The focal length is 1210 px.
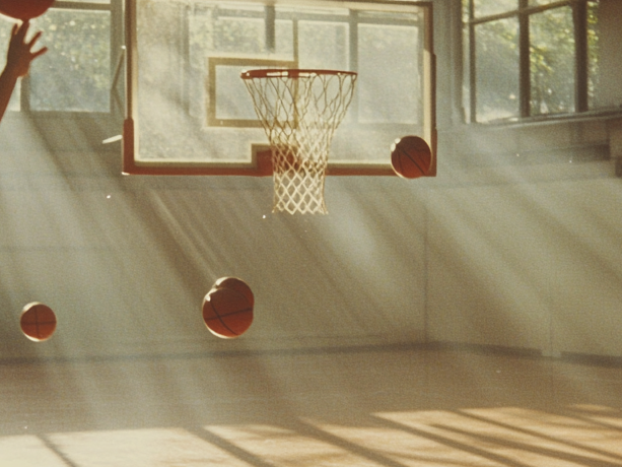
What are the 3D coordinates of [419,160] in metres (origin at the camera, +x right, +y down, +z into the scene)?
(0.77, -0.52, 8.78)

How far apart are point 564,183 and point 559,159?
0.30 meters

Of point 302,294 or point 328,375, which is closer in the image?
point 328,375

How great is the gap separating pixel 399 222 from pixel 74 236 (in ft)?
14.6

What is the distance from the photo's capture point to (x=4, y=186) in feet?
45.4

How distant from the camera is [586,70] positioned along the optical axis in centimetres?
1418

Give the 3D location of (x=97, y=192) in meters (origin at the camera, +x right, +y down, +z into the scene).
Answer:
(-2.56, -0.50, 14.39)

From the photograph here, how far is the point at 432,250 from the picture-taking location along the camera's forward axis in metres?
16.3

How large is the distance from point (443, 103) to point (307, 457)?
9093 millimetres

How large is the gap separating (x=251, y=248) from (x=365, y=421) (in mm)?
6230

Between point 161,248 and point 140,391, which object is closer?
point 140,391

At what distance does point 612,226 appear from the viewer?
13.8 m

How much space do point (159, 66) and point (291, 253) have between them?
608 cm

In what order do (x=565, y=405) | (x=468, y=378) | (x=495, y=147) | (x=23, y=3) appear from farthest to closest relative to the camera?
(x=495, y=147) > (x=468, y=378) > (x=565, y=405) > (x=23, y=3)

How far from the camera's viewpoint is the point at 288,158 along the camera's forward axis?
10.3 metres

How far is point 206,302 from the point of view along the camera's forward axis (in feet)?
19.4

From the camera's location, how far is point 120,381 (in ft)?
41.0

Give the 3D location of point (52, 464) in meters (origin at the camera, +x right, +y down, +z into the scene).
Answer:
(-1.61, 1.44, 7.43)

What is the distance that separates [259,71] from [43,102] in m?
5.48

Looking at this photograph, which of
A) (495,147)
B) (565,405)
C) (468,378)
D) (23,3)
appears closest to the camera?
(23,3)

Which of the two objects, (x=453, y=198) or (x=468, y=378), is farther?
(x=453, y=198)

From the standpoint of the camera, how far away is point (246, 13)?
1443cm

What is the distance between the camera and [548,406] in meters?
10.4
